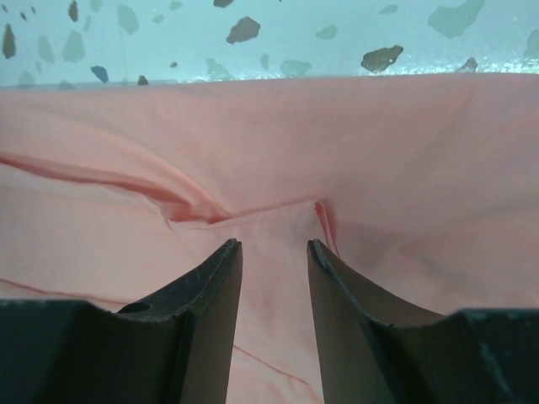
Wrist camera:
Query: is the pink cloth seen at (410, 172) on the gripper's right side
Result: yes
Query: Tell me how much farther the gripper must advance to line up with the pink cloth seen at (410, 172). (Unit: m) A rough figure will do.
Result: 0.04 m
